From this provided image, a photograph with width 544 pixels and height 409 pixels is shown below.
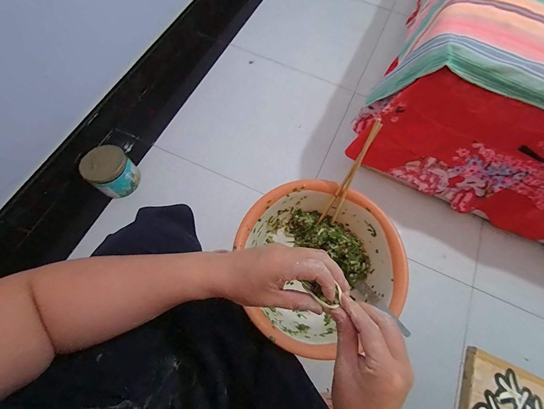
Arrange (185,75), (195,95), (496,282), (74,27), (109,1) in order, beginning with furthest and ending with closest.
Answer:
(185,75) → (195,95) → (496,282) → (109,1) → (74,27)

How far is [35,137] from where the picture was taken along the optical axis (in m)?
0.738

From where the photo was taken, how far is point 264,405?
0.377m

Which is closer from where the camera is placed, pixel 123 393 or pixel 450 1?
pixel 123 393

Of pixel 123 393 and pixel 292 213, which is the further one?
pixel 292 213

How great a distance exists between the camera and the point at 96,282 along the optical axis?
0.287 metres

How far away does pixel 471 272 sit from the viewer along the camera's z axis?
0.887 metres

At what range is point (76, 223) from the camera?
970 mm

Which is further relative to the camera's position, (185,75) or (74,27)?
(185,75)

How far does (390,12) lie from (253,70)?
80.1cm

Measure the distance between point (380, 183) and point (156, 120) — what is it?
3.134ft

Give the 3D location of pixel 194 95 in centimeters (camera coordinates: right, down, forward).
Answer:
(-30.4, -42.4, 105.1)

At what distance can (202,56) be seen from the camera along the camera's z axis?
4.129 ft

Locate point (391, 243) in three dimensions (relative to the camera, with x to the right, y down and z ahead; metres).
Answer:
(0.213, 0.069, 0.478)

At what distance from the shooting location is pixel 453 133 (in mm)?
696

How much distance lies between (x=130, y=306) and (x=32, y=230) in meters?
0.848

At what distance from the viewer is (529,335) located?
822mm

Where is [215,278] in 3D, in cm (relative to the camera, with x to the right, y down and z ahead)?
(-5.8, 7.6, 27.5)

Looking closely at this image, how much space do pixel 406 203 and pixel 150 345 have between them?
0.895m

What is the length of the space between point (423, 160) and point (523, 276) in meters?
0.524

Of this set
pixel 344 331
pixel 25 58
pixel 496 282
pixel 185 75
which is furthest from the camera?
pixel 185 75

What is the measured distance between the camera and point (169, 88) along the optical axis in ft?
3.785

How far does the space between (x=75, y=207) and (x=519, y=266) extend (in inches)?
59.65
